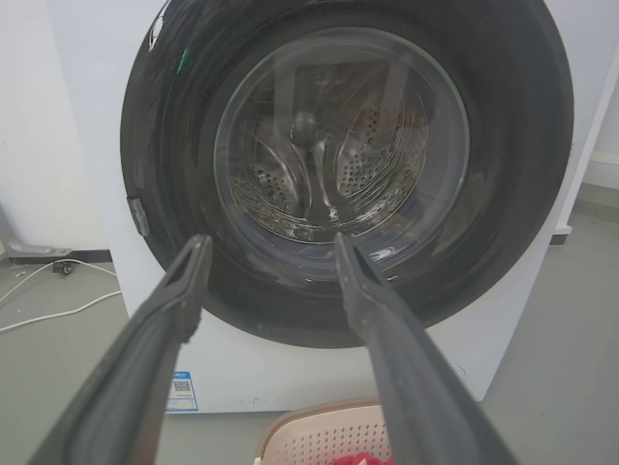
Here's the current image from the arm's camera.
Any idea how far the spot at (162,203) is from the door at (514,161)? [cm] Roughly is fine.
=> 40 cm
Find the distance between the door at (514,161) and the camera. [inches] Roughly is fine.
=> 15 in
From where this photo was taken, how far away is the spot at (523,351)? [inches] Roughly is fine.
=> 31 in
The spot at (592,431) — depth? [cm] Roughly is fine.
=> 61 cm
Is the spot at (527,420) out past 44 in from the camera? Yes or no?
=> no
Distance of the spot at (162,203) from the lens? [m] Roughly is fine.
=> 0.35 m
